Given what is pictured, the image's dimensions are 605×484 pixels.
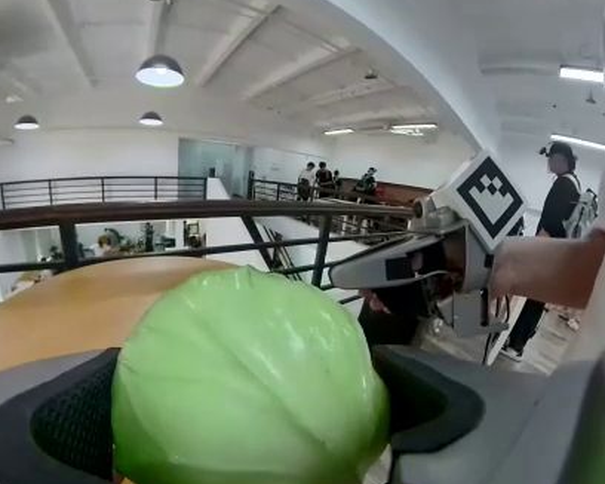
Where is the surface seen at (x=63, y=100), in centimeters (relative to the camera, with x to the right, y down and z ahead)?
(-554.0, -355.8, 283.2)

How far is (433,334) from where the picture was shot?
1.872m

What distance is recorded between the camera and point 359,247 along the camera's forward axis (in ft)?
13.934

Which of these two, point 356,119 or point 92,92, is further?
point 356,119

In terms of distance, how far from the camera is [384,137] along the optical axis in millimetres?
6517

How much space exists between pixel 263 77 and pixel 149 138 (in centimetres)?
356.7

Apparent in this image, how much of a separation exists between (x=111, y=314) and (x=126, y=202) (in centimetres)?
49.1

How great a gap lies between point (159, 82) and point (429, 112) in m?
5.665

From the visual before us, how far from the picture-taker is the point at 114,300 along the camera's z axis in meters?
0.476

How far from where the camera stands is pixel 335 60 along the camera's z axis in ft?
12.354

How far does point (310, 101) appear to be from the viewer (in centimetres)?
587.2

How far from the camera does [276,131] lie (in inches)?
278.34

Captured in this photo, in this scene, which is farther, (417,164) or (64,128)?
(417,164)

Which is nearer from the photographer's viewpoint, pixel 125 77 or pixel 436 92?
pixel 436 92

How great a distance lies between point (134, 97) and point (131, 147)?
139.1 centimetres

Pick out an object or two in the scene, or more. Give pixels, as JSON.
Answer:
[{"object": "round cabbage", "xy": [249, 406]}]

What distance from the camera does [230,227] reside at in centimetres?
469.9

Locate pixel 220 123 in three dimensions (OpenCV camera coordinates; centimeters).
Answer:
(-233.2, -358.2, 588.1)
